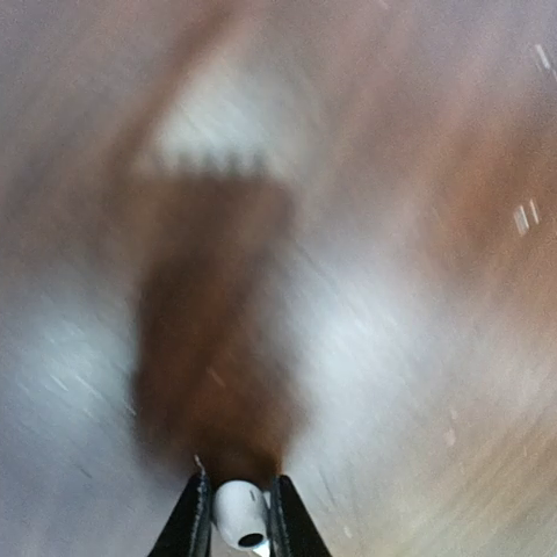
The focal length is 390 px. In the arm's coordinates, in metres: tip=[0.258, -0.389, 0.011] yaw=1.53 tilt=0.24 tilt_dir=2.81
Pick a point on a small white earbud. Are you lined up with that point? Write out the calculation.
Small white earbud: at (241, 512)
Where the gripper would land: (240, 492)
Gap right in the image ≈ 0.000 m
Gap up in the image ≈ 0.002 m
Image right, in the arm's axes = (cos(yaw), sin(yaw)) = (cos(1.53), sin(1.53)) = (0.041, 0.999)
Image up, in the arm's axes = (-sin(yaw), cos(yaw)) = (-0.999, 0.041)
Move = gap right · image right + gap up · image up = 0.000 · (0.041, 0.999) + 0.002 · (-0.999, 0.041) = (-0.002, 0.000) m
Target = tip + move = (0.258, -0.389) + (-0.002, 0.000) = (0.256, -0.389) m
Length of the move = √((-0.002)² + 0.000²) = 0.002 m
Lined up (within 0.02 m)? 0.002 < 0.02, so yes
